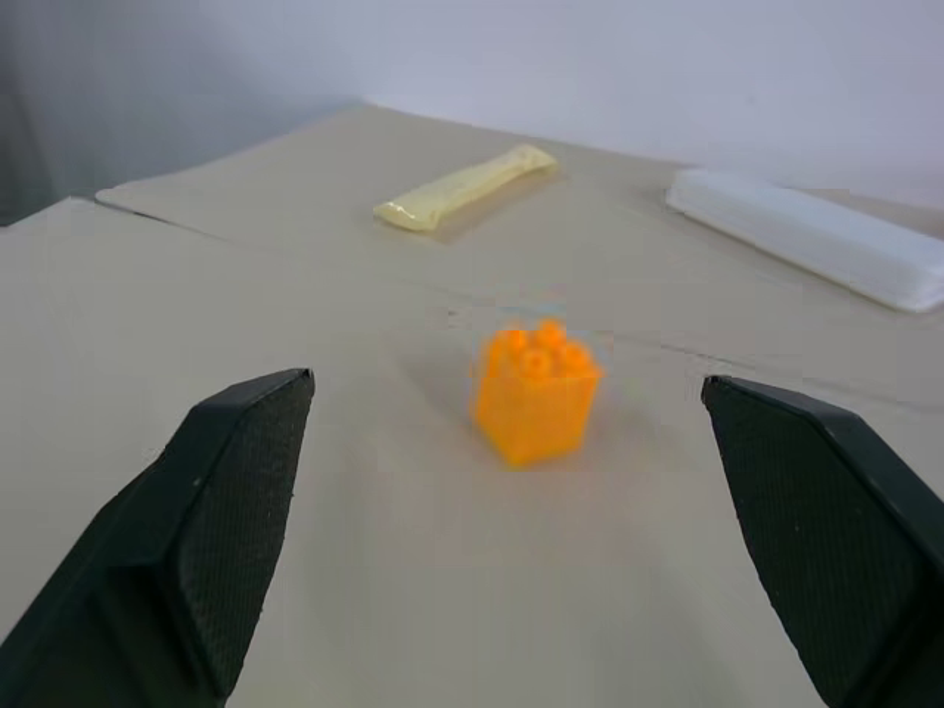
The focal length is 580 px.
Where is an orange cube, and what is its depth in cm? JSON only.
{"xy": [533, 404], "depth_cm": 20.0}
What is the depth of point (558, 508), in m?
0.198
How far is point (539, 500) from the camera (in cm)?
20.1
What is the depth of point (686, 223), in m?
0.462
